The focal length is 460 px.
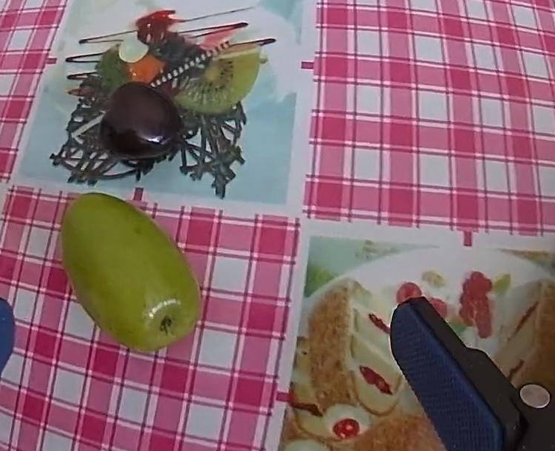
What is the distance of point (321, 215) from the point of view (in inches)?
6.33

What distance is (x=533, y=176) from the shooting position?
0.160 m

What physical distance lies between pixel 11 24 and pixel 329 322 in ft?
0.690

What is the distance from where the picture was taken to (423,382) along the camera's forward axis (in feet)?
0.323

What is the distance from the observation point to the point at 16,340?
0.154m

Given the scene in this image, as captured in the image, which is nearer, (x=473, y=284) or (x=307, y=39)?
(x=473, y=284)

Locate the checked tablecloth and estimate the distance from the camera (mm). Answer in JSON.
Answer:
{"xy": [412, 60], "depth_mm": 172}

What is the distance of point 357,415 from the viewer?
14.4 cm

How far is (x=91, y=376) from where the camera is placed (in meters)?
0.150

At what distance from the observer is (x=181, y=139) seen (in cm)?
17.1

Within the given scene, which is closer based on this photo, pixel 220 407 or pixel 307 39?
pixel 220 407

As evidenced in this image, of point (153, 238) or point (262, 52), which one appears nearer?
point (153, 238)

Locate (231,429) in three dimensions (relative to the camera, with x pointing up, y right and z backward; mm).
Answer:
(-70, -13, -145)

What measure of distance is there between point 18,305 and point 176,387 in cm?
7.1

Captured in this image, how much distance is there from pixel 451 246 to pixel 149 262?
0.103 meters

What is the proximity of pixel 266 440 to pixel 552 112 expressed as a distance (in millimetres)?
169

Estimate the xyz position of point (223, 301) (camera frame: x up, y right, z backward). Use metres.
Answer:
(-0.027, -0.018, -0.156)

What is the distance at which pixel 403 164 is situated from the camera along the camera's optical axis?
0.164m
